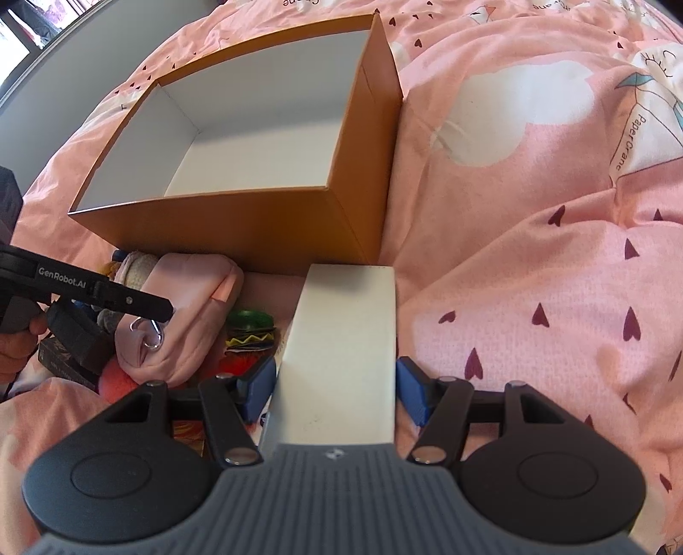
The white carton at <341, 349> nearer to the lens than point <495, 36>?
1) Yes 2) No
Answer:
1)
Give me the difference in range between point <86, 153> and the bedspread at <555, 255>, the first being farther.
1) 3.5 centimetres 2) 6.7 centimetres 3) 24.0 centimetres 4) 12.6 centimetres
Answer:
3)
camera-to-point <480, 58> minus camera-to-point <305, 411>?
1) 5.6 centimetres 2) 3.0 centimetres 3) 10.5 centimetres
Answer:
3)
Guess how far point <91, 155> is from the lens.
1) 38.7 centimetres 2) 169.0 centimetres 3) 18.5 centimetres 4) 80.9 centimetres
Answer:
1)
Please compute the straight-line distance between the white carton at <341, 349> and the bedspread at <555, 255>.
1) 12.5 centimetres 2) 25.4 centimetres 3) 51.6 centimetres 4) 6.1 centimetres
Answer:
1)
